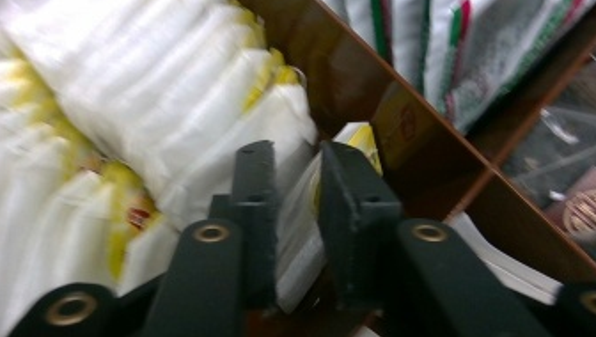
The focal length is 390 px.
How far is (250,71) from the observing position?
0.11 meters

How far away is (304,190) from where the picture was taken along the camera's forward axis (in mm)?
109

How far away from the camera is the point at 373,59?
0.10m

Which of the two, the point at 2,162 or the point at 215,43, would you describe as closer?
the point at 2,162

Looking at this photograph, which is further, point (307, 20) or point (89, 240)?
point (307, 20)

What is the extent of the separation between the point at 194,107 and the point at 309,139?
0.121 ft

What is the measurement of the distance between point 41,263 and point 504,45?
133 mm

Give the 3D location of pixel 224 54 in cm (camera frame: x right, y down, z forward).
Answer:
(-2.1, -3.3, 10.9)

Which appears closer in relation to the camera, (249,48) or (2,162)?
(2,162)

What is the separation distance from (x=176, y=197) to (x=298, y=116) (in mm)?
44

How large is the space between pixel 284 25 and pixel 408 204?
0.07 m

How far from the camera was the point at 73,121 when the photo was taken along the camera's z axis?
0.324ft

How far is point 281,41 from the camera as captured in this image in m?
0.13

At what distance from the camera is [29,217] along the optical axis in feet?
0.29

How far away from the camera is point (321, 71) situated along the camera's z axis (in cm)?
12.2

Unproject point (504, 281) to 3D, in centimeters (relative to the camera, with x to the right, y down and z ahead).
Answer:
(4.9, 2.7, 9.4)

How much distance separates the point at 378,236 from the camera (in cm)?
7.5

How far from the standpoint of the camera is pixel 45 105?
99 mm

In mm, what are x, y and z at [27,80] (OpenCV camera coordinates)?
(-72, -24, 98)

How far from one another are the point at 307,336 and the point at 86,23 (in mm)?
102
